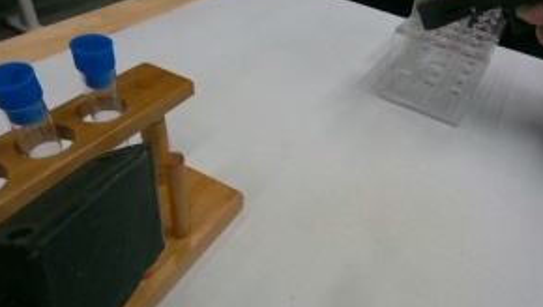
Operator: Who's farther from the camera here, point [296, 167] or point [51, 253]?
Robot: I'd go with point [296, 167].
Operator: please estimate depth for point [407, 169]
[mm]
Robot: Depth: 308 millimetres.
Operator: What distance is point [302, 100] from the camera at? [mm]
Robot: It's roughly 374 millimetres from the lens.
